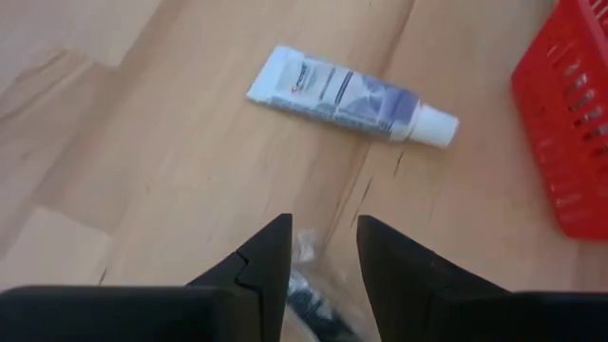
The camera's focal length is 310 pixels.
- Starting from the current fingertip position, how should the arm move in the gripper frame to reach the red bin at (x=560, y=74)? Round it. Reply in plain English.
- 0.10m to the right, 0.05m up and 0.04m forward in the gripper frame.
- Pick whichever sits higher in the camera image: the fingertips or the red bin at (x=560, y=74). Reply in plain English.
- The red bin at (x=560, y=74) is higher in the camera image.
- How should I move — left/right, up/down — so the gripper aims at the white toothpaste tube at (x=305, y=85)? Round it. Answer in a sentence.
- Move the gripper 0.01m to the left and 0.04m up.
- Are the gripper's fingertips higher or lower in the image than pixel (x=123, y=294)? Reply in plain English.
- In the image, the gripper's fingertips appear higher than pixel (x=123, y=294).
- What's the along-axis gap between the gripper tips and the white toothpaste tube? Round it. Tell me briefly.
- 0.07m ahead.
